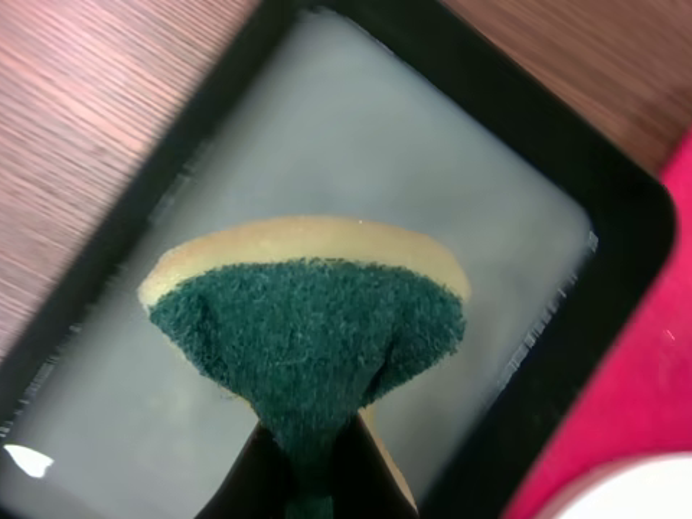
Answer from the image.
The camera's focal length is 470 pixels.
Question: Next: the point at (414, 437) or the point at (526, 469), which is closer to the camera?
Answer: the point at (526, 469)

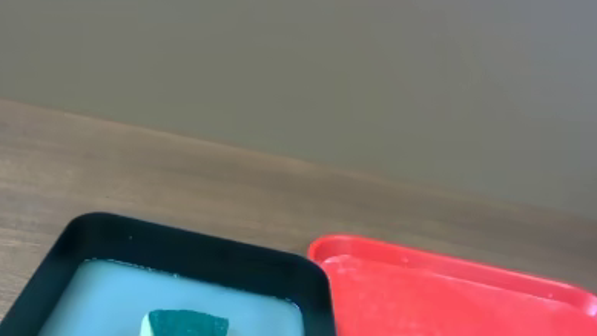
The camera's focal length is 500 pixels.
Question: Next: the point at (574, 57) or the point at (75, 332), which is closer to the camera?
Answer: the point at (75, 332)

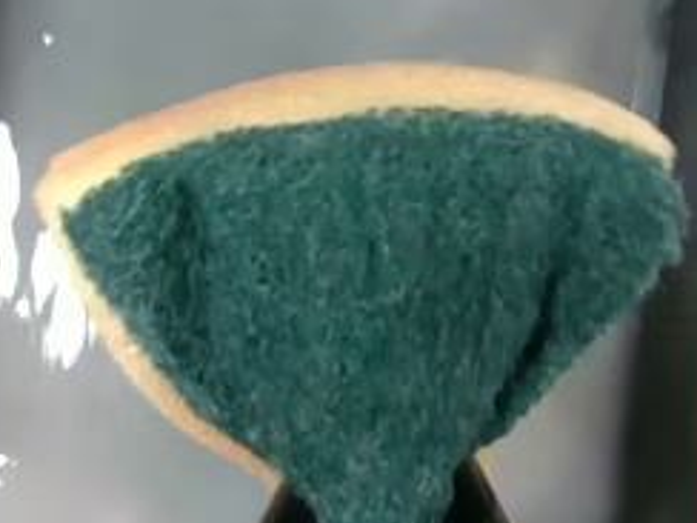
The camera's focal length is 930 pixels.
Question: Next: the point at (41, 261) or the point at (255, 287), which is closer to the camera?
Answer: the point at (255, 287)

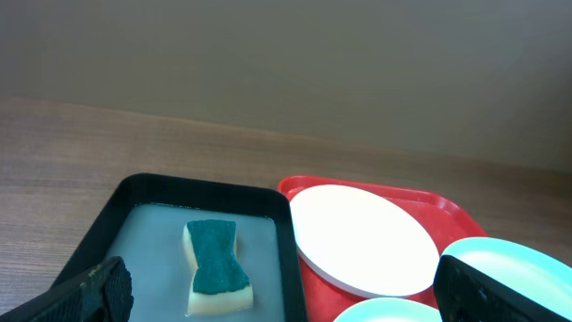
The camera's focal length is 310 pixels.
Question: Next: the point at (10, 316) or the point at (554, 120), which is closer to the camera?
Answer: the point at (10, 316)

